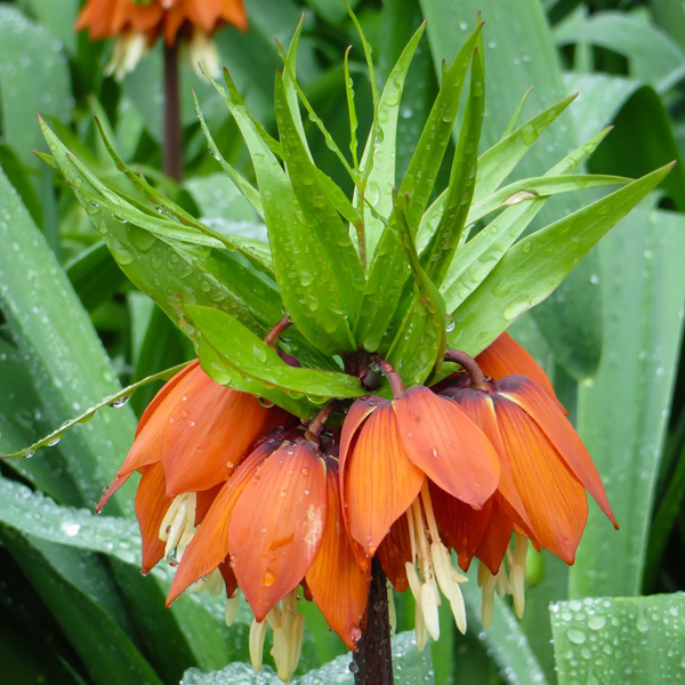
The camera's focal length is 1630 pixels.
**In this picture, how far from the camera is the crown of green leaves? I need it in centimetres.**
49.2

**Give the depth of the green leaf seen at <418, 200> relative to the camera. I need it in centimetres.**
46.7

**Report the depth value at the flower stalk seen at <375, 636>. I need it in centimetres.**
47.5

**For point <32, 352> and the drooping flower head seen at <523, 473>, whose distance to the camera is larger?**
point <32, 352>

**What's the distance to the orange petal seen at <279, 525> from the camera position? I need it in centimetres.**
43.0

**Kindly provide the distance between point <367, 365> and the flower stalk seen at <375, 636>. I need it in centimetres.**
7.9

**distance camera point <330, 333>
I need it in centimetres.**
46.7

